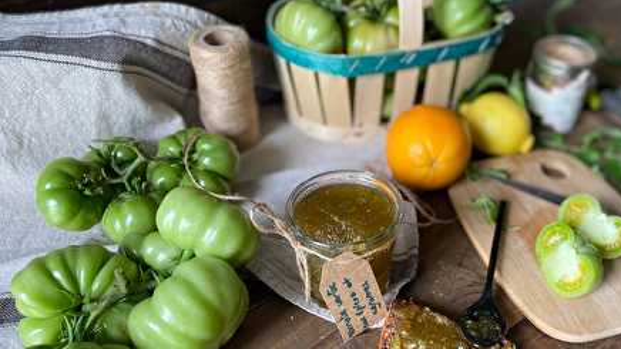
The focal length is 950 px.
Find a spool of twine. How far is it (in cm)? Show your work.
Position in the image: (225, 83)
Edges: (212, 26), (241, 150)
Size in pixels = √((241 - 212)² + (150 - 26)²) = 127 px
True size ≈ 11.3 cm
Distance from the camera = focal length · true size / size in pixels = 950 · 11.3 / 127 = 84.5 cm
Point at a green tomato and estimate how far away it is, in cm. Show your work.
Position in the image: (69, 279)
Edges: (13, 295), (133, 262)
Size in pixels = √((133 - 13)² + (295 - 262)²) = 124 px
True size ≈ 9.1 cm
Distance from the camera = focal length · true size / size in pixels = 950 · 9.1 / 124 = 69.7 cm
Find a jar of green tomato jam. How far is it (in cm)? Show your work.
Position in the image: (345, 221)
Edges: (286, 211), (395, 230)
Size in pixels = √((395 - 286)² + (230 - 211)²) = 111 px
True size ≈ 8.6 cm
Distance from the camera = focal length · true size / size in pixels = 950 · 8.6 / 111 = 73.6 cm
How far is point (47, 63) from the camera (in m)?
0.784
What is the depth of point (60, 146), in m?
0.802
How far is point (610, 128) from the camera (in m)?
0.965
